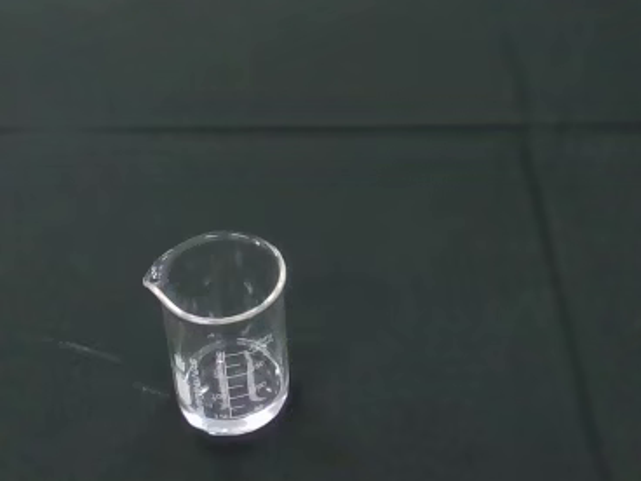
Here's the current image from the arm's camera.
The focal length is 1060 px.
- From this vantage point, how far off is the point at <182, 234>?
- 72.6 centimetres
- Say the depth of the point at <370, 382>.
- 63.2 centimetres
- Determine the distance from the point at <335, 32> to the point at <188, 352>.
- 41.7 centimetres
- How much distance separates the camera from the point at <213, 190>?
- 75.7 centimetres
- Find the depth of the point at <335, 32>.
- 90.3 centimetres
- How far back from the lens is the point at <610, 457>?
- 59.0 centimetres
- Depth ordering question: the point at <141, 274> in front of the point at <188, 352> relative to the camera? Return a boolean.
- false
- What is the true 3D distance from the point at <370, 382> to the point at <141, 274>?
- 17.1 centimetres
